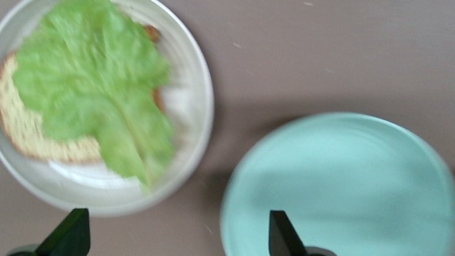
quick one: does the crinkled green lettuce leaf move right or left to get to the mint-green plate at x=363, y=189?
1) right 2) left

1

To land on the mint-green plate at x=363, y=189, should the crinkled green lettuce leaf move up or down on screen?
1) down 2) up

1

